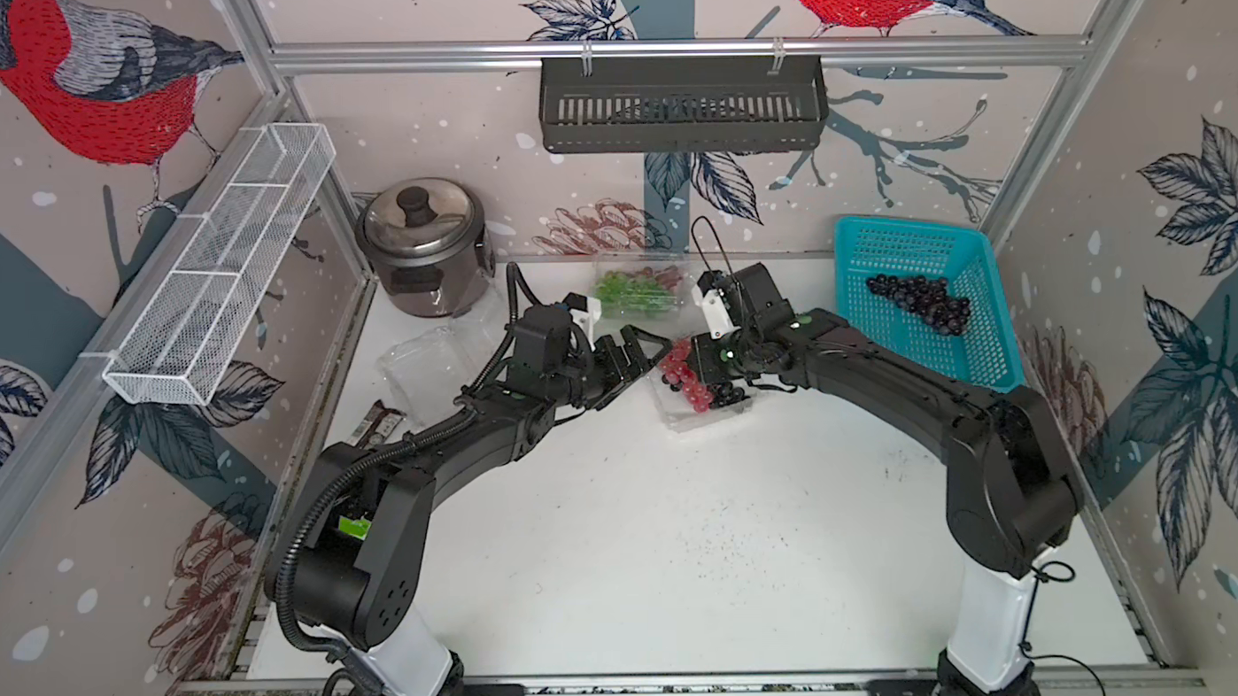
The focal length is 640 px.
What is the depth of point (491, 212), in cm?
120.2
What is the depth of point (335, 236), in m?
1.189
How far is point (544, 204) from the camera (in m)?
1.194
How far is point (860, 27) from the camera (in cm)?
94.9
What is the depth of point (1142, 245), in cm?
83.8
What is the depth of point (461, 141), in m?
1.100
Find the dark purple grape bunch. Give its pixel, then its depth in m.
(931, 297), 1.117 m
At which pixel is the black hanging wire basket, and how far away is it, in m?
(617, 108), 1.083 m
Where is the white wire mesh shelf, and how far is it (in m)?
(174, 342), 0.721 m
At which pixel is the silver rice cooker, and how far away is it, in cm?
(428, 244), 101.8 cm
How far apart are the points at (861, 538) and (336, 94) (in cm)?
103.5
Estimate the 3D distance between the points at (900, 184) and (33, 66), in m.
1.182
